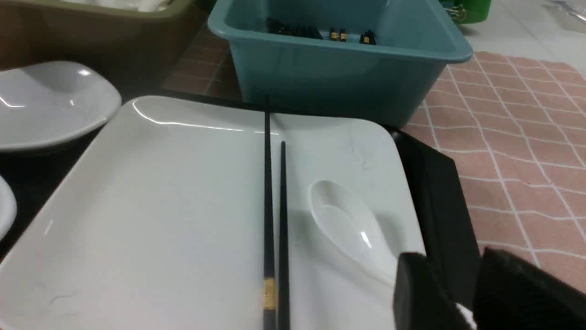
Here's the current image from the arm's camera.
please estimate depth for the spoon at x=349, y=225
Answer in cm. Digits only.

29.9

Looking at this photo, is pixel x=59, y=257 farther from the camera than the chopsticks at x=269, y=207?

No.

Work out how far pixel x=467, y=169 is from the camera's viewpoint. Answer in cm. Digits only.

38.0

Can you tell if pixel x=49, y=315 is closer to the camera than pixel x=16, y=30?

Yes.

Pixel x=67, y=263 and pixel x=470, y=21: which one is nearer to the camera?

pixel x=67, y=263

